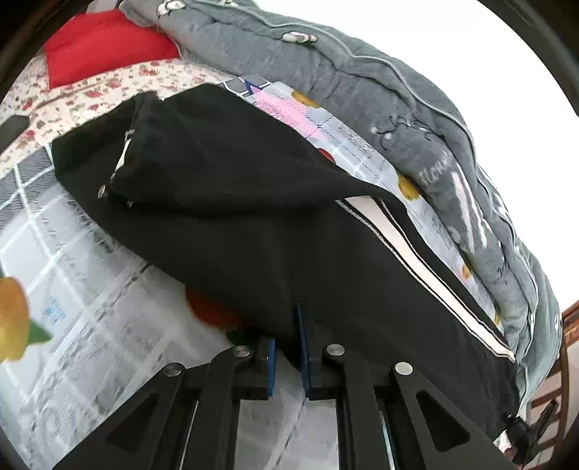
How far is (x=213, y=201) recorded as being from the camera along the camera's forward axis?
12.2 cm

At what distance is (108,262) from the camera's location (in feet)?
0.324

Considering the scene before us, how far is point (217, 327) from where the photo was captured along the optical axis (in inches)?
4.62

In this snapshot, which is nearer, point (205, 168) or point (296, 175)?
point (205, 168)

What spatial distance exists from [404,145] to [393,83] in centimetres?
13.7

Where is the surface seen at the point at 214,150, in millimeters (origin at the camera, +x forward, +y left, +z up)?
(144, 51, 73)

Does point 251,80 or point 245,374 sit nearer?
point 245,374

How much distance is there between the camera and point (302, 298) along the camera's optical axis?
0.123 m

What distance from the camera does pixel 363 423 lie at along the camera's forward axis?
4.4 cm

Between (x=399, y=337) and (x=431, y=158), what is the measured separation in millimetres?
347

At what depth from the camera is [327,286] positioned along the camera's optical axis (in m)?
0.133

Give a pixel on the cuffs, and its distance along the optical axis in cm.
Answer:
(119, 163), 10.1 cm

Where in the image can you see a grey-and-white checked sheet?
[91,275]

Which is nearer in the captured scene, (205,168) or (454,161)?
(205,168)

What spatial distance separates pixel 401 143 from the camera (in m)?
0.335

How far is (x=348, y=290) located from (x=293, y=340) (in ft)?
0.167

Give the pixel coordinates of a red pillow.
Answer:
(105, 47)

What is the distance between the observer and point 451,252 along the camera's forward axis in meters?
0.369

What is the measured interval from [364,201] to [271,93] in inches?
10.61

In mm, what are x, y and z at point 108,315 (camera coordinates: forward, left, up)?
(87, 94, -34)
